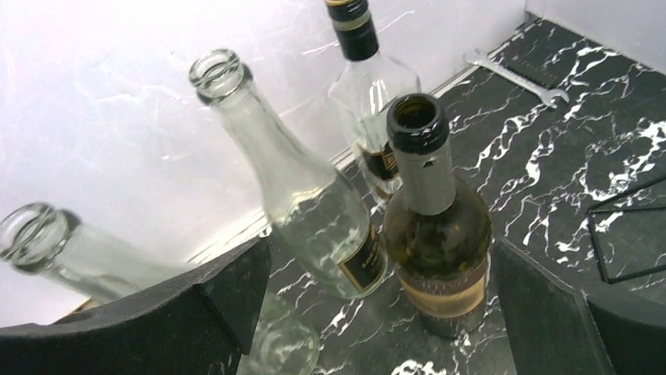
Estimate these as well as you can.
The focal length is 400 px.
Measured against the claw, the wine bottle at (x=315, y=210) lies left.
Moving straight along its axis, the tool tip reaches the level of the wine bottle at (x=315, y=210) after 107 millimetres.
